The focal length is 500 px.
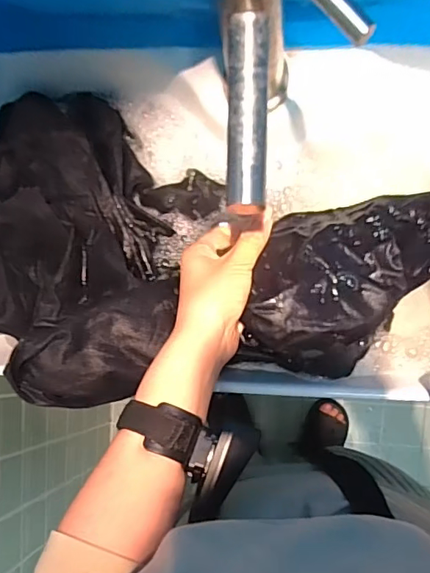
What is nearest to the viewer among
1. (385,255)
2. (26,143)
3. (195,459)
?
(195,459)

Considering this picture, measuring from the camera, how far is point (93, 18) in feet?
1.55

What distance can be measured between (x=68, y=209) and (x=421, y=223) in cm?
29.7

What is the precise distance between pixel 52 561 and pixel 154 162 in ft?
1.20

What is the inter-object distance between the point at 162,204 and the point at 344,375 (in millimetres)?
229

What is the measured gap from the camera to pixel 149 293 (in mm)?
424

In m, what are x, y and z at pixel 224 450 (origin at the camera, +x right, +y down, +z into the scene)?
(0.007, 0.119, 0.348)

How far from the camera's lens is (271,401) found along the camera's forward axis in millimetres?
1220

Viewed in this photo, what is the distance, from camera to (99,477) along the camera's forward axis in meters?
0.31

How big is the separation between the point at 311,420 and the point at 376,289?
0.89m

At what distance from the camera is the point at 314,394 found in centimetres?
44.2

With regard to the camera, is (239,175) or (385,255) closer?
(239,175)

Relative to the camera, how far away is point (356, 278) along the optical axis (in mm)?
416

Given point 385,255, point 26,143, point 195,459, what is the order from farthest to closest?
1. point 26,143
2. point 385,255
3. point 195,459

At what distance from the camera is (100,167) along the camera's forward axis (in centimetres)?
50.1

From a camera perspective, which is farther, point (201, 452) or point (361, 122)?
point (361, 122)

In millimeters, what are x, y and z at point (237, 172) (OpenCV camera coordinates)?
(14, -67, 347)

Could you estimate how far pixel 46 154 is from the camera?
496mm

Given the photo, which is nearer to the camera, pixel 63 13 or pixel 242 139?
pixel 242 139

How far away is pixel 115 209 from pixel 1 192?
10.6cm

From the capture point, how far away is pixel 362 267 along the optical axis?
423 mm

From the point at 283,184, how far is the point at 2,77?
27.3 centimetres

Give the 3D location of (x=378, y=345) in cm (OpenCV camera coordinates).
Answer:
(15.0, 5.8, 47.0)
